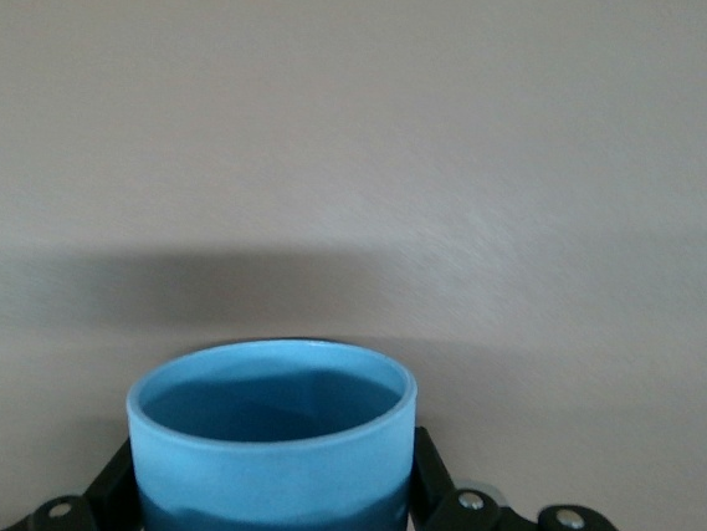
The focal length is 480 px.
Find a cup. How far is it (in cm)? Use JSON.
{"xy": [272, 445], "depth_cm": 10.0}
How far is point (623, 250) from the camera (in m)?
0.18
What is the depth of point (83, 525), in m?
0.10
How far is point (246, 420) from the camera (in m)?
0.17
